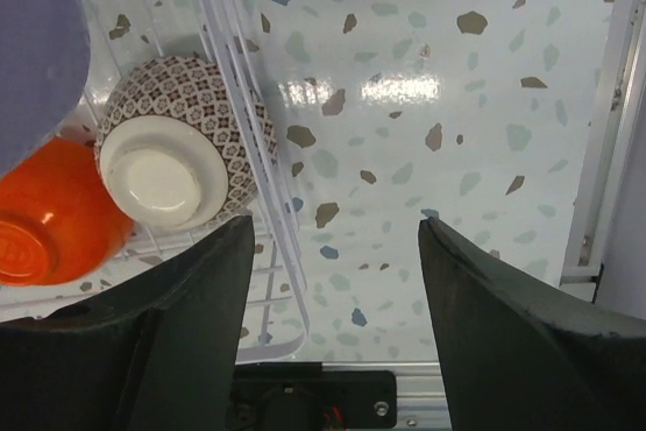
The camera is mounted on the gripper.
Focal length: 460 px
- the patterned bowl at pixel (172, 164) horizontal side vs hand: left
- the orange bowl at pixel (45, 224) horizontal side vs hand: left
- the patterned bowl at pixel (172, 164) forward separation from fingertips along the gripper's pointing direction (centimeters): 7.8
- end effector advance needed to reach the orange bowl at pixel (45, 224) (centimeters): 6.8
